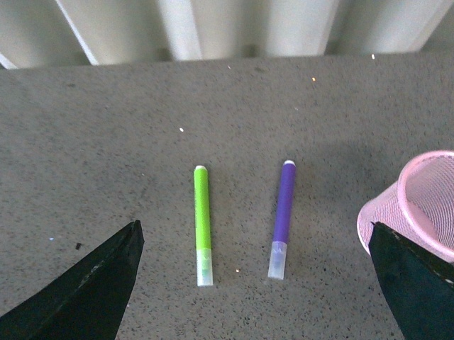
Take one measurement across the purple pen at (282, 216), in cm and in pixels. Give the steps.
Physical span ≈ 13.1 cm
Edges: (275, 278), (290, 160)
Span in the image = √((290 - 275)² + (278 - 160)²) = 119 px
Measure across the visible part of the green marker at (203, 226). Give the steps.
Physical span ≈ 13.1 cm
Edges: (201, 165), (205, 285)
Span in the image = √((205 - 201)² + (285 - 165)²) = 120 px
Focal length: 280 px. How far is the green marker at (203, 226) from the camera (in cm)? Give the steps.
Depth = focal length × physical span / span in the image = 280 × 13.1 / 120 = 30.6 cm
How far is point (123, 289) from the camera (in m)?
0.09
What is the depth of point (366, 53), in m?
0.44
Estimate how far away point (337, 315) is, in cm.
26.7
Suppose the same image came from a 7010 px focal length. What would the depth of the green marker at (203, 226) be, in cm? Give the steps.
Depth = focal length × physical span / span in the image = 7010 × 13.1 / 120 = 765.3 cm
